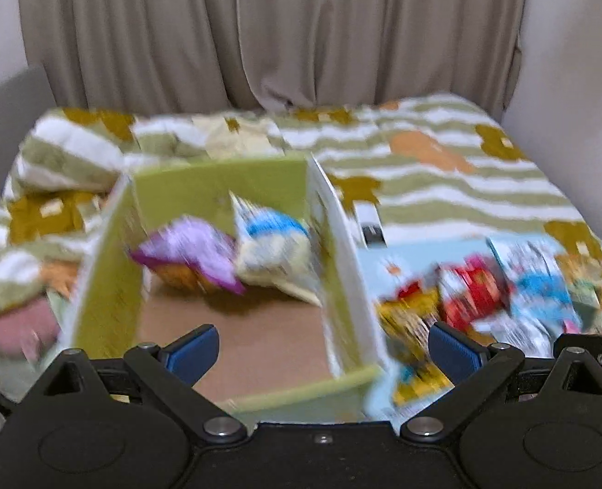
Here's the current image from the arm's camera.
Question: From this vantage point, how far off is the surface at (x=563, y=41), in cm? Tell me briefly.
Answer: Its depth is about 86 centimeters.

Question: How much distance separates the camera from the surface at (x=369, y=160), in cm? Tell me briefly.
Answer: Looks like 99 centimeters.

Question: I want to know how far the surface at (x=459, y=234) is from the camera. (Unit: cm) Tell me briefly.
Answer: I'd say 72 centimeters.

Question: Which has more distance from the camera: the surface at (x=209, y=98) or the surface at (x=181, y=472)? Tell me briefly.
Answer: Looks like the surface at (x=209, y=98).

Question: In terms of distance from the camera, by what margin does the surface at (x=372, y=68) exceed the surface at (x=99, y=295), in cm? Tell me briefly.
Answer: The surface at (x=372, y=68) sits 98 centimeters further back.

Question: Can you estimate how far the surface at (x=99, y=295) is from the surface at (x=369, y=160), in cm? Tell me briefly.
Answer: Straight line: 86 centimeters.

